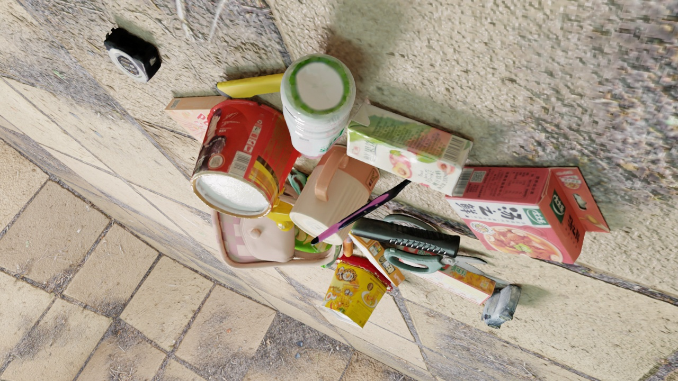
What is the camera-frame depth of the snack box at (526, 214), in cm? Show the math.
Opposite edges: (454, 210), (601, 213)
Physical span parallel to the image plane: about 15.3 cm
Apparent span = sqrt((601 - 454)^2 + (213 - 210)^2) = 147 px
Focal length: about 490 px
Distance = focal length * physical span / apparent span = 490 * 15.3 / 147 = 51.0 cm
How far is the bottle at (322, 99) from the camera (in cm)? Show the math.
Opposite edges: (317, 53), (317, 158)
Physical span parallel to the image plane: about 11.2 cm
Apparent span = 158 - 53 = 105 px
Distance = focal length * physical span / apparent span = 490 * 11.2 / 105 = 52.3 cm
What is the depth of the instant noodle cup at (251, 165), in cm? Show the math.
Opposite edges: (262, 104), (232, 215)
Physical span parallel to the image plane: about 15.3 cm
Apparent span = sqrt((262 - 232)^2 + (215 - 104)^2) = 115 px
Distance = focal length * physical span / apparent span = 490 * 15.3 / 115 = 65.2 cm
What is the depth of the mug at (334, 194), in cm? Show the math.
Opposite edges: (354, 158), (309, 235)
Physical span parallel to the image plane: about 11.3 cm
Apparent span = sqrt((354 - 309)^2 + (235 - 158)^2) = 89 px
Distance = focal length * physical span / apparent span = 490 * 11.3 / 89 = 62.2 cm
